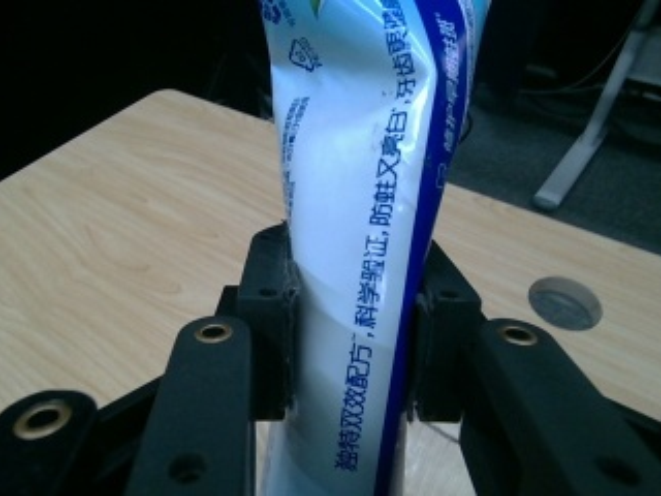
Is the point at (614, 112) nearer to the camera than the point at (46, 406), or the other way round?
Answer:
The point at (46, 406)
Give the depth of the point at (370, 48) relative to the camera.
Answer:
About 0.073 m
How much distance separates the camera from the point at (597, 195)?
Answer:
About 1.322 m
Estimate, in the real 3D scene, the distance from the point at (46, 406) to the point at (597, 195).
Answer:
About 1.504 m
From where the camera stands, is the point at (273, 265) or the point at (269, 141) closer?
Answer:
The point at (273, 265)
Could you estimate how far the point at (606, 230) is from the camera?
Answer:
About 1.227 m
